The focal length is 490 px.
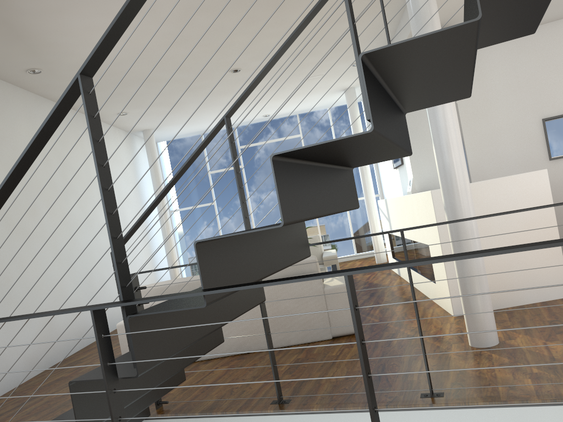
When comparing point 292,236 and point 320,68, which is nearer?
point 292,236

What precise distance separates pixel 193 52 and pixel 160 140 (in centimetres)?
362

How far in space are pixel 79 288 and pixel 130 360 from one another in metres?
3.49

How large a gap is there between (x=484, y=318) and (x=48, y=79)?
12.9 feet

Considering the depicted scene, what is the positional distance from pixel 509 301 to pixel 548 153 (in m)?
2.21

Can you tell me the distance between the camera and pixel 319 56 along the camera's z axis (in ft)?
16.4

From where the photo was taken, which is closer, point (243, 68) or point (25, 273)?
point (25, 273)

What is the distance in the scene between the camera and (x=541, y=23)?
4.61 meters

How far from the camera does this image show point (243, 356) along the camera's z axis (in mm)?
3202

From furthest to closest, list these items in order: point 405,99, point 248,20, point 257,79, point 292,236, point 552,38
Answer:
point 552,38 → point 248,20 → point 257,79 → point 292,236 → point 405,99

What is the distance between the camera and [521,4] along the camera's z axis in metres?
1.41

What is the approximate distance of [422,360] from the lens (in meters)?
2.49

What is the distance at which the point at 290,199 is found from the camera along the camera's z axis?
121 centimetres

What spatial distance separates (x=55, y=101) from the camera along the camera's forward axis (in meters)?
4.84

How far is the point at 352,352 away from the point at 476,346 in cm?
69

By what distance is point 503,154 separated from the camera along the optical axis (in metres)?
4.83

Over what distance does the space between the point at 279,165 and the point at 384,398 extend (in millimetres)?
1367

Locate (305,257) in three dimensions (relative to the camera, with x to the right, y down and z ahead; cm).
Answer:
(10, 14, 201)

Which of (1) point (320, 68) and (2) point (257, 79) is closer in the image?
(2) point (257, 79)

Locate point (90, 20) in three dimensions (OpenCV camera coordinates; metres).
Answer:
(-1.29, -1.38, 3.30)

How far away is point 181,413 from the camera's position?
2379 mm

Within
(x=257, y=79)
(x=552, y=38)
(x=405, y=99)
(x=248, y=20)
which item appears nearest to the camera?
(x=405, y=99)

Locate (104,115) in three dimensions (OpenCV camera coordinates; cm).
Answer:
(-206, -126, 565)
